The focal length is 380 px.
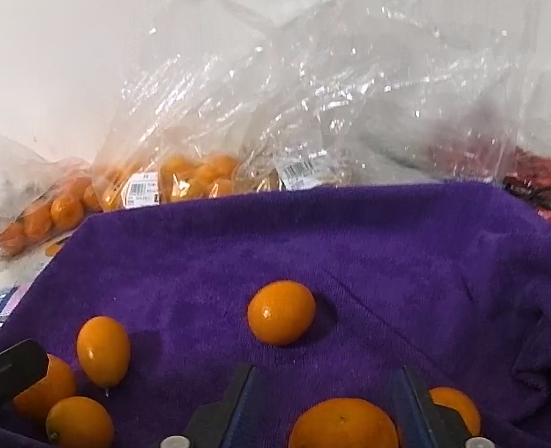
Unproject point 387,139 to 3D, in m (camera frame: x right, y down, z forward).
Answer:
(0.082, -0.065, 0.269)

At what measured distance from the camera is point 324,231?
0.874ft

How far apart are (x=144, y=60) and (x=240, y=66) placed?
9.4cm

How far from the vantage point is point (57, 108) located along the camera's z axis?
0.427m

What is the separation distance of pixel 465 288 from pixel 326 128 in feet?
0.513

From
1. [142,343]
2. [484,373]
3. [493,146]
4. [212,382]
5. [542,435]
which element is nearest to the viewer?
[542,435]

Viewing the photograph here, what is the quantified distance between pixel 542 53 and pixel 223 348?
1.454 ft

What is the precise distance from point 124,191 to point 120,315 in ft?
0.562

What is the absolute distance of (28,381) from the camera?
12.9cm

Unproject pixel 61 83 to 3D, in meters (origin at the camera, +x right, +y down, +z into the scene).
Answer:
(-0.280, -0.190, 0.410)

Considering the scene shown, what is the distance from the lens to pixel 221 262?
26.4cm

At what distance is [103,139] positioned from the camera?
0.439 meters

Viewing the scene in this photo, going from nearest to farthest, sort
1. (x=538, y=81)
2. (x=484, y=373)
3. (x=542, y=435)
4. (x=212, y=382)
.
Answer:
(x=542, y=435)
(x=484, y=373)
(x=212, y=382)
(x=538, y=81)

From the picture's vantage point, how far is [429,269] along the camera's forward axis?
0.723ft

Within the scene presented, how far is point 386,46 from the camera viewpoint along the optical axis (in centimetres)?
23.7

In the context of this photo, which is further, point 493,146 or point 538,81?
point 538,81

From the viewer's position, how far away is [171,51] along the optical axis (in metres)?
0.319

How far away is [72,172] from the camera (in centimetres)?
40.6

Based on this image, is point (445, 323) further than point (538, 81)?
No

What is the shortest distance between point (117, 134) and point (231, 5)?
0.176 metres

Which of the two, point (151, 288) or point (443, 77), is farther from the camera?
point (151, 288)

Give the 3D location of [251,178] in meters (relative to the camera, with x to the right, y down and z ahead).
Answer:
(-0.021, -0.038, 0.313)

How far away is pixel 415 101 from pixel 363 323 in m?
0.159
